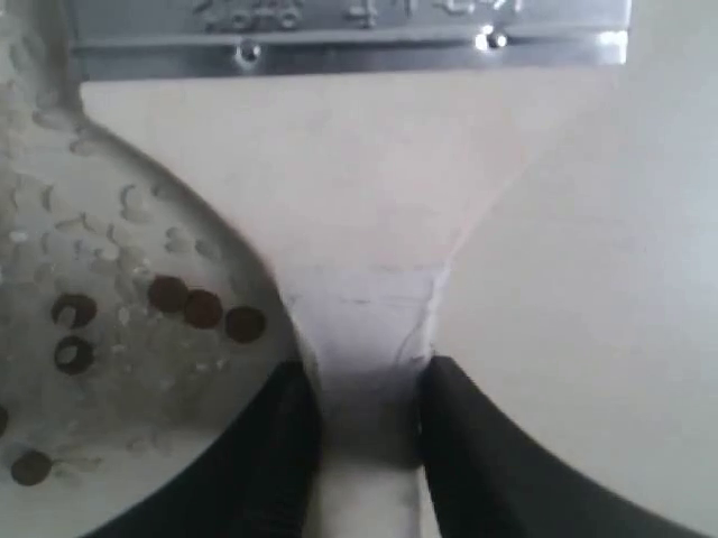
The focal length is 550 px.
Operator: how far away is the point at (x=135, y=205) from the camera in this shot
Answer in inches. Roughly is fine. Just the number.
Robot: 4
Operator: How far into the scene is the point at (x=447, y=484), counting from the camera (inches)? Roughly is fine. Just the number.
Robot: 4
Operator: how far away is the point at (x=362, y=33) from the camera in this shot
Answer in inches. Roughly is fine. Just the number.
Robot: 4
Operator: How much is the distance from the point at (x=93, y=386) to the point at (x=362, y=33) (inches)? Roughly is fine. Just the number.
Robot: 4
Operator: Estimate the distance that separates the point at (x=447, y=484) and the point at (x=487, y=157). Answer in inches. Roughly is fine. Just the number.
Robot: 2
